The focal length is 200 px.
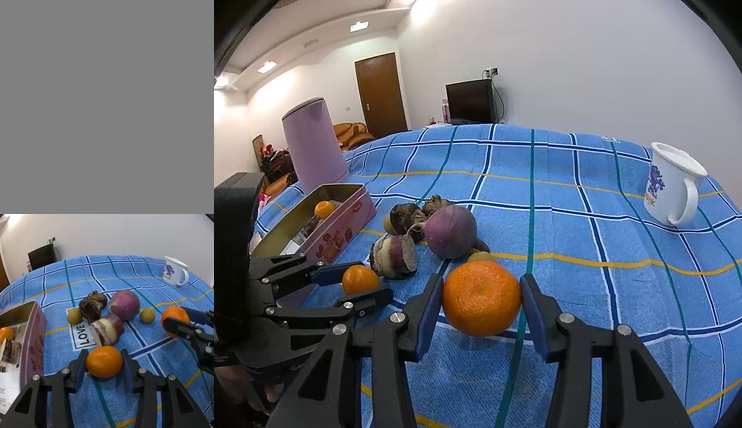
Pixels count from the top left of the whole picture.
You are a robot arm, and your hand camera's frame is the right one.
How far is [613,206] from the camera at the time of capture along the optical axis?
23.5cm

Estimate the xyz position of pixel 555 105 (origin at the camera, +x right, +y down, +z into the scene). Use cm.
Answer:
(53.2, -85.6, 117.5)

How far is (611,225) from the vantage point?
0.674ft

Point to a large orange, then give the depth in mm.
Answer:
[481, 298], 100 mm

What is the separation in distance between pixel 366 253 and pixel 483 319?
17.5 cm

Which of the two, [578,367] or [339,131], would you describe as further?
[339,131]

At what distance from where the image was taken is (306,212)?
0.263m

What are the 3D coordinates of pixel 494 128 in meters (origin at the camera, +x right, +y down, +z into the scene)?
(0.028, -0.191, 0.358)

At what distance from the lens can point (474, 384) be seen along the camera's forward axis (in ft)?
0.340

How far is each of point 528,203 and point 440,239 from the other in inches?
5.20

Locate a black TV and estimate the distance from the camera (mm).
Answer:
(469, 102), 1710 mm

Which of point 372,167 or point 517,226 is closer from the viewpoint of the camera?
point 517,226

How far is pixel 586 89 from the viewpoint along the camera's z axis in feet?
3.027

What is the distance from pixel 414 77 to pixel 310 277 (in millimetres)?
3834

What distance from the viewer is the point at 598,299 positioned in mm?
140

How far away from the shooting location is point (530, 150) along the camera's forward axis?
1.069 feet

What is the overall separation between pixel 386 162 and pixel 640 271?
18.45 inches

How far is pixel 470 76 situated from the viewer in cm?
169.2

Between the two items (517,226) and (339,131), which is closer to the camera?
(517,226)
